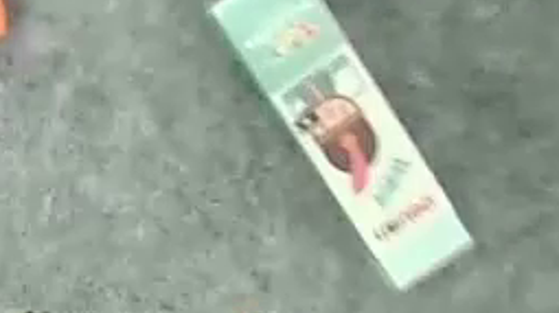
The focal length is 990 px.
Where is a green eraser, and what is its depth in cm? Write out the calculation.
Pixel: (286, 36)
Edges: (302, 149), (384, 97)
Size in the image = √((384 - 302)² + (149 - 97)²) = 97 px
Real size ≈ 1.6 cm
Depth = focal length · real size / size in the image = 990 · 1.6 / 97 = 16.3 cm
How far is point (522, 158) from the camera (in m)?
0.181
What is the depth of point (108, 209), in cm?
17.9
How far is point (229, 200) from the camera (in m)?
0.180
